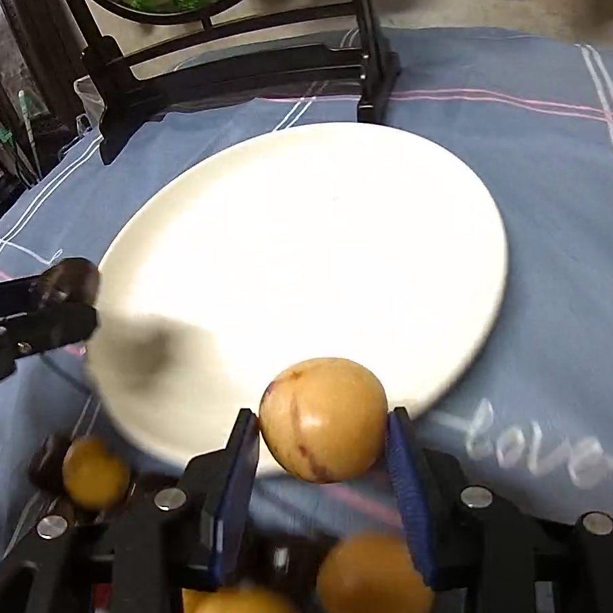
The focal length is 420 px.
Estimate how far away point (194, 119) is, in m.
0.432
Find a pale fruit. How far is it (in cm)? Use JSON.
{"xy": [325, 408], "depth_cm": 11.0}
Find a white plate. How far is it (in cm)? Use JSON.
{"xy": [351, 240], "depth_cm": 25.6}
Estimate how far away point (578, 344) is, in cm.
17.8
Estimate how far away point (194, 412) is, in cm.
20.7
